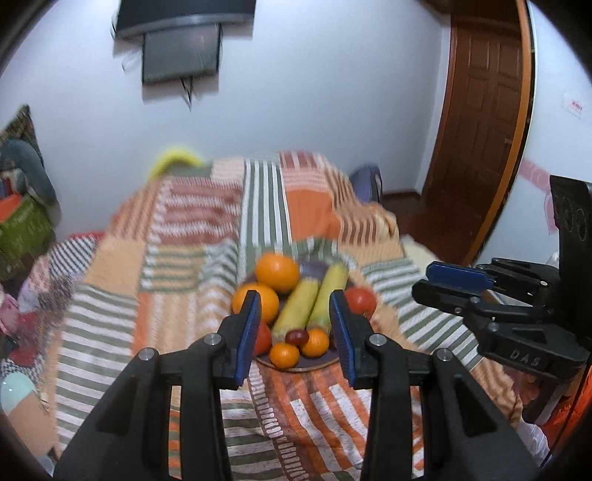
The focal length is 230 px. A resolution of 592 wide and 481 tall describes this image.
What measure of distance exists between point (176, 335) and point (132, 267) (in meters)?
0.16

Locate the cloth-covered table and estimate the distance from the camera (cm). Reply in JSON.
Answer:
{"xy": [185, 266], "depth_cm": 36.9}

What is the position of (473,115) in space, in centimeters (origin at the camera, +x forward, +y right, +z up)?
(126.0, 148.6, 103.1)

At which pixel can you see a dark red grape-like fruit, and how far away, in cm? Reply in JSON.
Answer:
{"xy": [297, 337], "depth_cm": 24.4}

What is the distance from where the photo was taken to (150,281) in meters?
0.33

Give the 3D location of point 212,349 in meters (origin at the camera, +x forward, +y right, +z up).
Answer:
(0.071, -0.030, -0.040)

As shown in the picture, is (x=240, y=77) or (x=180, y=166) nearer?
(x=240, y=77)

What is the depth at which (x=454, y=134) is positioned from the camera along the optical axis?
59.17 inches

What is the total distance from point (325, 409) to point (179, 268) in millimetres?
321

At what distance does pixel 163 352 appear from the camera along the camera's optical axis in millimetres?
241

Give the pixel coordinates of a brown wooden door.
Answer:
(481,122)

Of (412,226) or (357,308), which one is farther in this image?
(412,226)

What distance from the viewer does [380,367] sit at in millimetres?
66

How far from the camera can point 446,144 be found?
64.02 inches

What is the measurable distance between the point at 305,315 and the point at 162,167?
1.18 m

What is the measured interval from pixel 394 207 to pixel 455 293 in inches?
78.27

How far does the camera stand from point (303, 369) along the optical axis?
236 millimetres

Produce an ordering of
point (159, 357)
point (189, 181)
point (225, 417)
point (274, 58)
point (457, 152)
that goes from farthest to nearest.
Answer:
point (457, 152) > point (274, 58) > point (189, 181) > point (225, 417) > point (159, 357)

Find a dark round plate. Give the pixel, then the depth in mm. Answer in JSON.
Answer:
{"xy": [296, 367], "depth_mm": 239}

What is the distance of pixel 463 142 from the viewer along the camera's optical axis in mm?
1449

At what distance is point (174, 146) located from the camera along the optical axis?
3.397 feet
